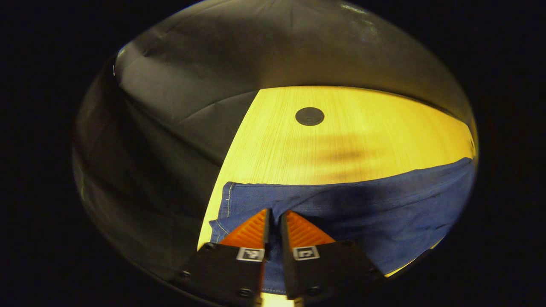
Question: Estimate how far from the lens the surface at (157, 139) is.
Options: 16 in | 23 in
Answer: 16 in

